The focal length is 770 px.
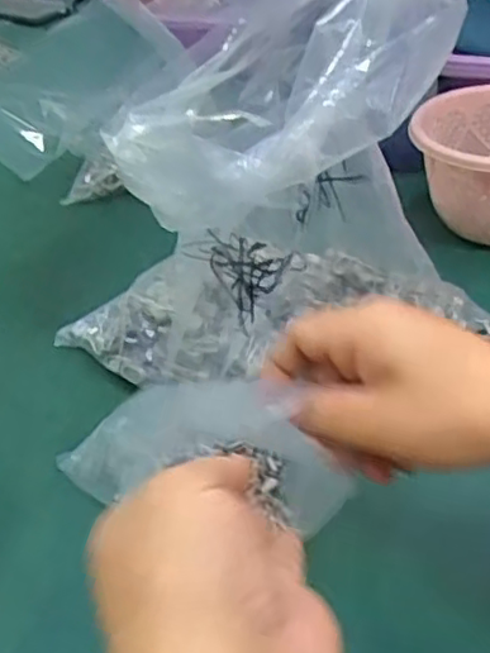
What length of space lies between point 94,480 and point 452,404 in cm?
23.1

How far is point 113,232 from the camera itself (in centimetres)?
66.7

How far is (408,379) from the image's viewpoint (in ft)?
0.94

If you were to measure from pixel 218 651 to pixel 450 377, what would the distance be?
0.14m

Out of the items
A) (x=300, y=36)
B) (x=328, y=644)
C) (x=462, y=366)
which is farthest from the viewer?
(x=300, y=36)

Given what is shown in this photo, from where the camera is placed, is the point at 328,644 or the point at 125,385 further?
the point at 125,385

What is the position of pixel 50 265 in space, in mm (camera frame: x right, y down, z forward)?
(-163, -52, 655)

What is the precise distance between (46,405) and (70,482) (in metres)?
0.08

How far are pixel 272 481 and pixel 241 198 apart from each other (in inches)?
6.09

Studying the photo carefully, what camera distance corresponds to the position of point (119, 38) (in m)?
0.63

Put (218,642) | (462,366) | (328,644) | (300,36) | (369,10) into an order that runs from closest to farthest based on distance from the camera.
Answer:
(218,642) → (328,644) → (462,366) → (369,10) → (300,36)

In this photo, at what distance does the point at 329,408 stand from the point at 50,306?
0.35 meters

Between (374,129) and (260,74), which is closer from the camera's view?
(374,129)

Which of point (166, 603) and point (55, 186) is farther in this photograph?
point (55, 186)

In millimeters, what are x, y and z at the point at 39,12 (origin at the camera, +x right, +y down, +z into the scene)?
(-319, -492, 1208)

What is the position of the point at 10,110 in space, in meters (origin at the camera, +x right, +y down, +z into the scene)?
(-0.203, -0.188, 0.676)

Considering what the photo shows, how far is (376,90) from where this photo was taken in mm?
340

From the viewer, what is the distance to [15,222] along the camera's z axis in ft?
2.36

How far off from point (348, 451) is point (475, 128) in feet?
1.39

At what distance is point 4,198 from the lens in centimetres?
75.3

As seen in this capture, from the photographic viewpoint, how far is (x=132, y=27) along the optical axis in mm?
612

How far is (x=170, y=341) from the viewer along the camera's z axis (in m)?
0.50

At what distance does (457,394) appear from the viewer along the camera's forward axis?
280 mm
